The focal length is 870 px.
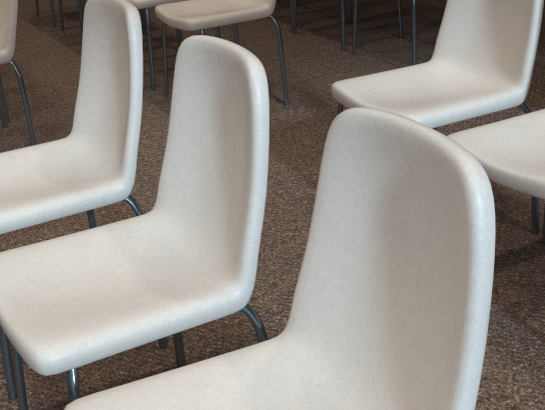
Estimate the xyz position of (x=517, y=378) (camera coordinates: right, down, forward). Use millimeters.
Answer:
(582, 409, 2217)

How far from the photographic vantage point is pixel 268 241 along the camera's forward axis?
9.51 feet

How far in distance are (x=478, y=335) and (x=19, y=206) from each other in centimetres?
127

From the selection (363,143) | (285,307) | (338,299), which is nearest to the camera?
(363,143)

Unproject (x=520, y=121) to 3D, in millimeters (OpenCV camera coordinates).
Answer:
(676, -232, 2462)

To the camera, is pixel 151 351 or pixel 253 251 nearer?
pixel 253 251

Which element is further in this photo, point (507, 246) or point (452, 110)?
point (507, 246)

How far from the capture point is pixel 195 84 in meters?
1.86

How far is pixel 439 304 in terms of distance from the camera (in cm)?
126

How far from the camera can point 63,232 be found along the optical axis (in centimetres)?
301

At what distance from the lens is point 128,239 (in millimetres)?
1924

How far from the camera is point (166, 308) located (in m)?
1.64

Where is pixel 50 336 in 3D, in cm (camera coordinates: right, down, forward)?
(-40, 24, 157)

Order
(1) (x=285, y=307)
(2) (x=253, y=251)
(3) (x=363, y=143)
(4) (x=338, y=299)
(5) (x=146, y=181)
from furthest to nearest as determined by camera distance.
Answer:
(5) (x=146, y=181), (1) (x=285, y=307), (2) (x=253, y=251), (4) (x=338, y=299), (3) (x=363, y=143)

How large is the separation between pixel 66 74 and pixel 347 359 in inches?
147

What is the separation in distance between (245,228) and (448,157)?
1.92ft

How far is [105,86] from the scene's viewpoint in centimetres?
238

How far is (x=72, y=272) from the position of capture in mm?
1815

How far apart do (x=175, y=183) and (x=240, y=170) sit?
0.84ft

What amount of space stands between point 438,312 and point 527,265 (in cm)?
153

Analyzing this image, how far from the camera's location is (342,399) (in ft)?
4.64

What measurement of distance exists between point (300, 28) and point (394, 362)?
4.35 meters

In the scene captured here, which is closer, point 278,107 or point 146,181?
point 146,181
